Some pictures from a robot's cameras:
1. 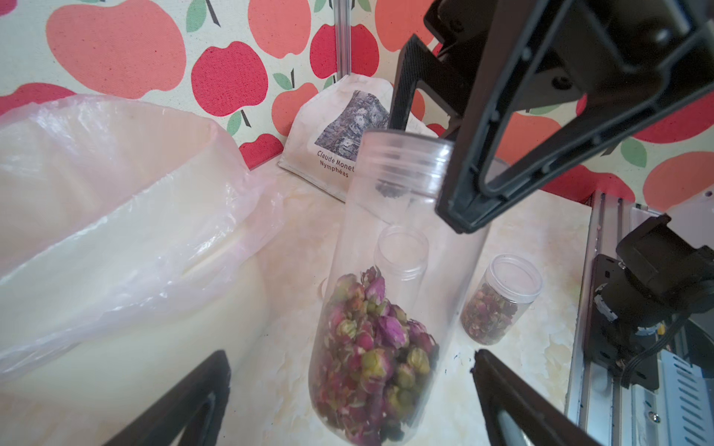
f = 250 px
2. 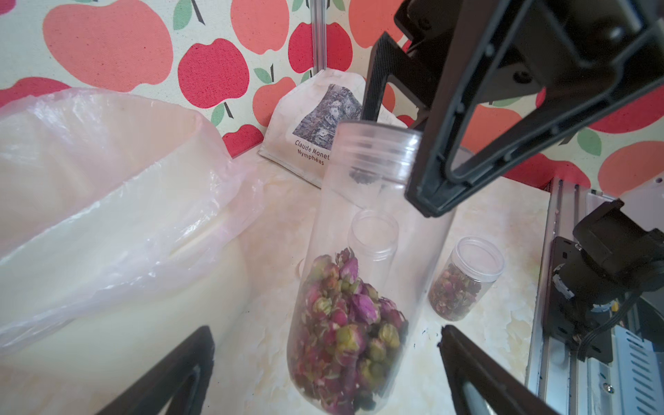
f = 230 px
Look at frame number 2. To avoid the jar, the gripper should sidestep left.
